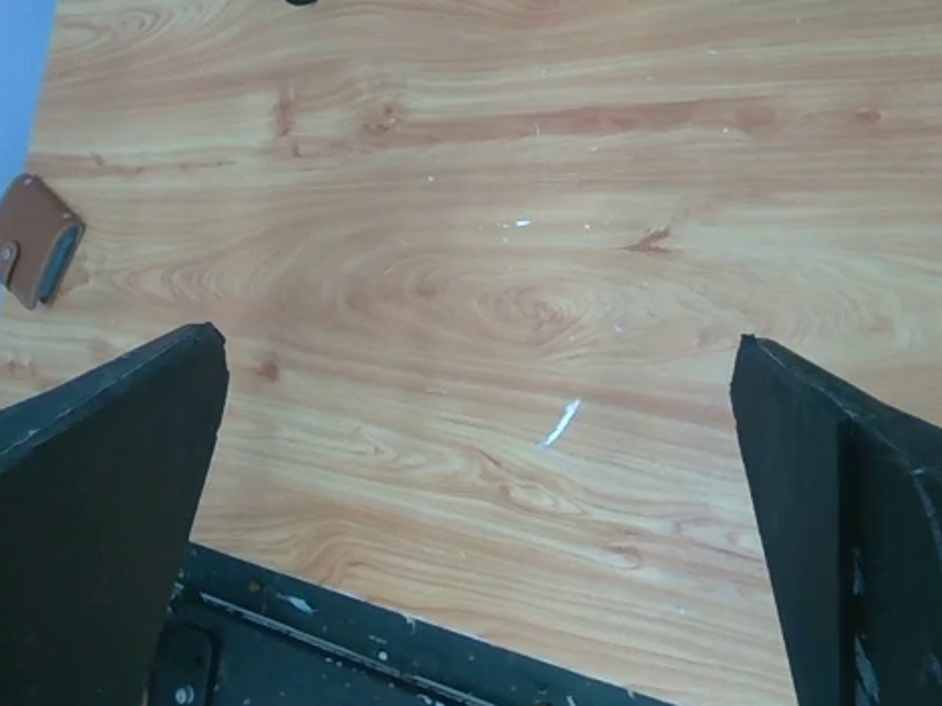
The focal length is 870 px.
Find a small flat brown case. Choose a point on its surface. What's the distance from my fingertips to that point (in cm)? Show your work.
Where the fingertips would meet: pixel (474, 349), depth ≈ 14.9 cm
Small flat brown case: pixel (31, 240), depth ≈ 68.6 cm
Ahead = object depth − fingertip depth = 68.6 − 14.9 = 53.7 cm
Right of the fingertips ≈ -37.6 cm
Down from the fingertips ≈ -2.2 cm
Straight-line distance = √(ahead² + right² + down²) = √(53.7² + (-37.6)² + (-2.2)²) = 65.6 cm
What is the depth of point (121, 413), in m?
0.111
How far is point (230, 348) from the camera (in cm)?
56.1
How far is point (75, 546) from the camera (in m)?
0.099
